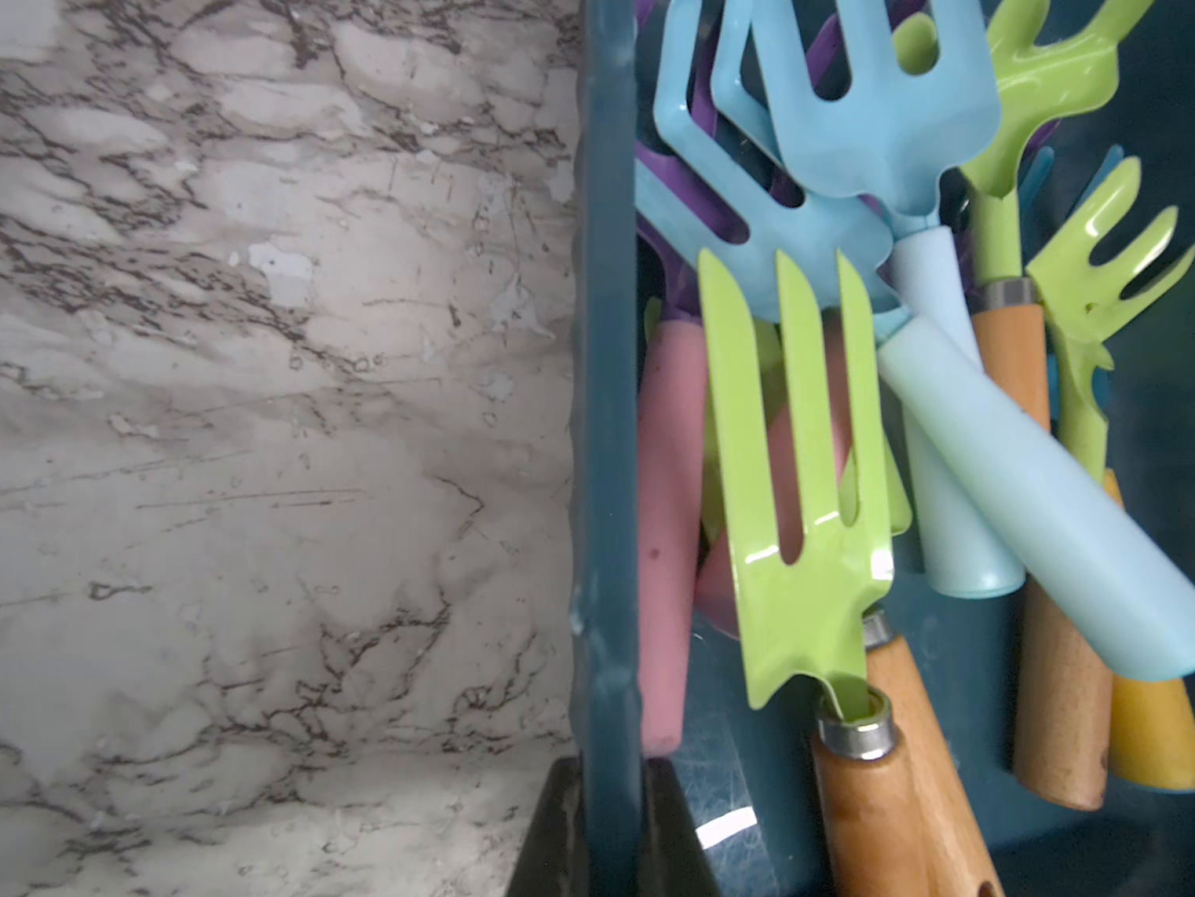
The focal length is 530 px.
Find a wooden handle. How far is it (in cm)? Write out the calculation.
Pixel: (873, 822)
Edges: (830, 845), (922, 830)
Span in the image = √((922 - 830)² + (845 - 830)²) = 93 px
True span ≈ 2.1 cm
Depth = focal length × true span / span in the image = 530 × 2.1 / 93 = 12.0 cm
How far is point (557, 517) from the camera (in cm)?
14.8
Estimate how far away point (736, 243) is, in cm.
13.4
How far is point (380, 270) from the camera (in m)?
0.141
